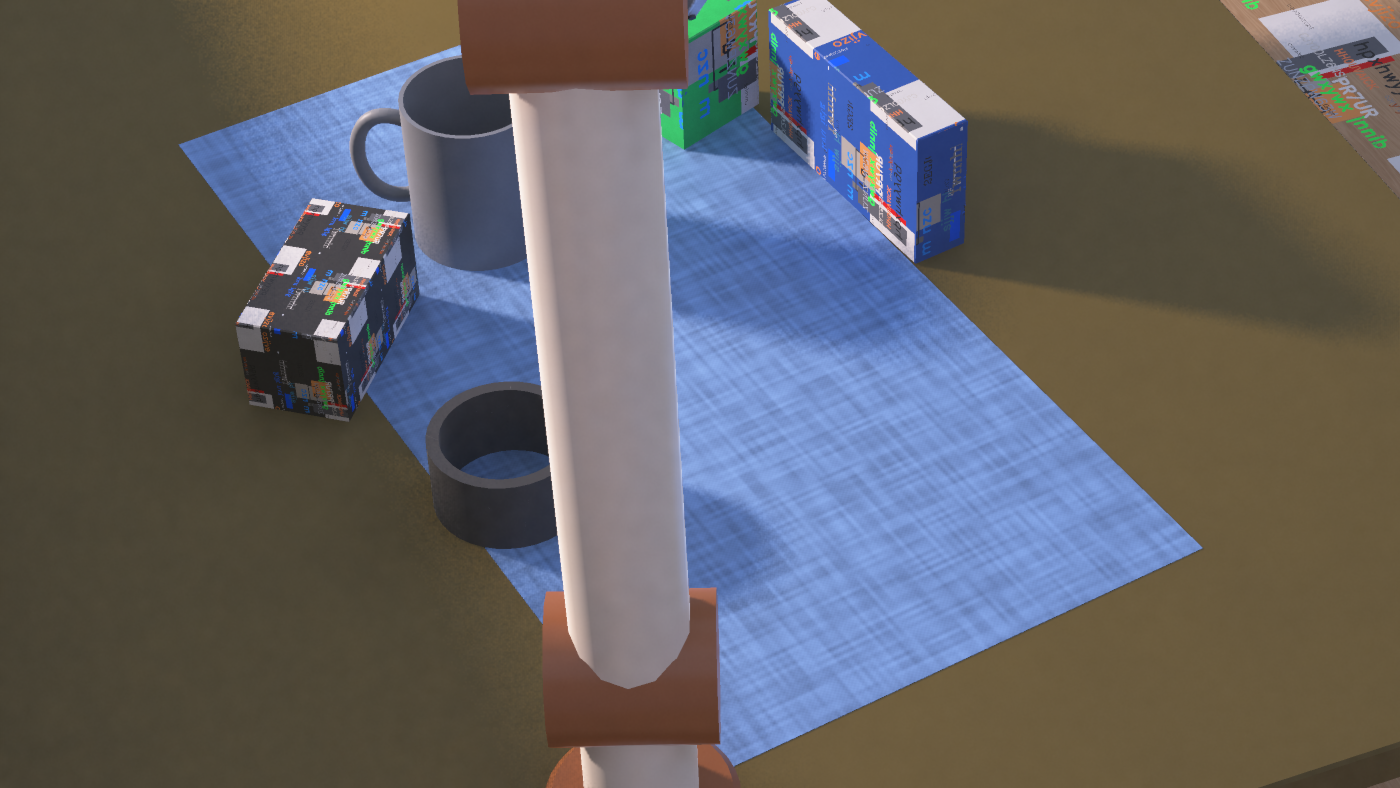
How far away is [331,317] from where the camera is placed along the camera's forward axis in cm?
178.9

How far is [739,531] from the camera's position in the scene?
1.74 metres

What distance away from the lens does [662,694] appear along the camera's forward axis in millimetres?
1448

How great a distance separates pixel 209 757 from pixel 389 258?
14.19 inches

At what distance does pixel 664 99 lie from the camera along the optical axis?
2.00 meters

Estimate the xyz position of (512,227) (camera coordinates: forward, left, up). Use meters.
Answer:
(1.906, 0.119, 0.105)

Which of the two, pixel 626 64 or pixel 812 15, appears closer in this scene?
pixel 626 64

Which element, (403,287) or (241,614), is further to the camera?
(403,287)

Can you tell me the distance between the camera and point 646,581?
1389 millimetres

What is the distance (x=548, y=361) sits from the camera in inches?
50.80

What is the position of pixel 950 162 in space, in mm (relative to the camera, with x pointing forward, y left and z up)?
(1873, -156, 144)

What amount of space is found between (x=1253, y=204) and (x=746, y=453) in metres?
0.40

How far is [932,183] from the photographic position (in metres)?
1.88

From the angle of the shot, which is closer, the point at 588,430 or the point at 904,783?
the point at 588,430

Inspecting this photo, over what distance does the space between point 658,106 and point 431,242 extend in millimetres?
736

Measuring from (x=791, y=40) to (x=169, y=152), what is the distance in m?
0.43

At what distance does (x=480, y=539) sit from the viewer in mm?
1731
